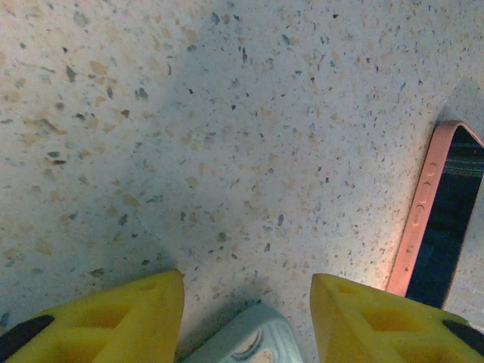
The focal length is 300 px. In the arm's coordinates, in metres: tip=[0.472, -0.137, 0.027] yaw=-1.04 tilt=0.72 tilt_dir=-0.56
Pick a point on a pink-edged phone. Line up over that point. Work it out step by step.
Pink-edged phone: at (442, 219)
Spot straight below the gripper: (222, 273)
Offset right in the picture ≈ 0.154 m
Offset up in the picture ≈ -0.005 m, ignoring height (the point only appears above the landing spot because of the viewpoint)
Picture right, in the arm's axes = (cos(yaw), sin(yaw)) = (cos(-1.04), sin(-1.04)) = (0.506, -0.862)
Picture up, in the arm's axes = (-sin(yaw), cos(yaw)) = (0.862, 0.506)
Move = offset right * picture right + offset up * picture up = 0.154 * (0.506, -0.862) + (-0.005) * (0.862, 0.506) = (0.074, -0.135) m
Target = tip + move = (0.472, -0.137) + (0.074, -0.135) = (0.546, -0.272) m
Distance to move = sqrt(0.074^2 + (-0.135)^2) = 0.154 m
Lined up before the move (within 0.02 m)? 0.154 >= 0.02, so no
